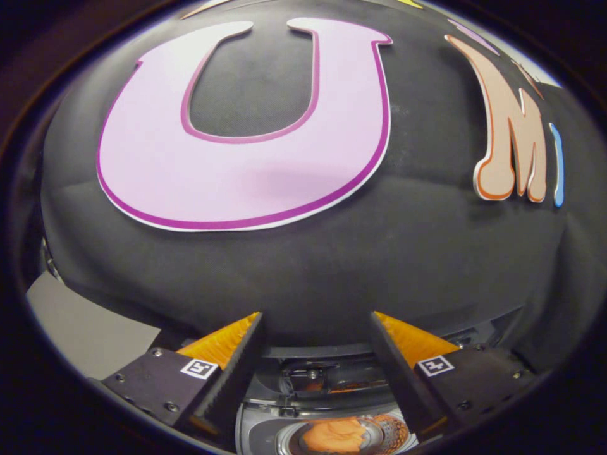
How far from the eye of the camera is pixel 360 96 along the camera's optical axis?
0.124 metres

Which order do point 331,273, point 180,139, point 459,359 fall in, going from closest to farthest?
point 459,359, point 180,139, point 331,273

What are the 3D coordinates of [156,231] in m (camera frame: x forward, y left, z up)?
(0.138, 0.120, -0.002)

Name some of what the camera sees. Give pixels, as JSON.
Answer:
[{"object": "washing machine", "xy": [317, 405]}]

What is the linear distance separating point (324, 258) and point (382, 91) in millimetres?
166

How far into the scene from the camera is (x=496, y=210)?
166 mm

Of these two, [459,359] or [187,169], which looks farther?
[187,169]

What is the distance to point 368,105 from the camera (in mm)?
127

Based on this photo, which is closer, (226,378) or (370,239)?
(226,378)

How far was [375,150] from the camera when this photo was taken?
13.6 cm

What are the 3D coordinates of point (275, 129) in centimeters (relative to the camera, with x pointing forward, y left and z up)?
(12.8, 2.0, 7.7)

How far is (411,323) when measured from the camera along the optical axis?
7.93 inches

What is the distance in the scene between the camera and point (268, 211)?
0.464 feet

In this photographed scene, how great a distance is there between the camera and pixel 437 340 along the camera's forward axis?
8.3 centimetres

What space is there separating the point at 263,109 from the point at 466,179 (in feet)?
0.641

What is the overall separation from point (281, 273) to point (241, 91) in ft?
0.548

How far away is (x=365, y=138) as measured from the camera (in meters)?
0.133

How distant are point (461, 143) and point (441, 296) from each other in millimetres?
197
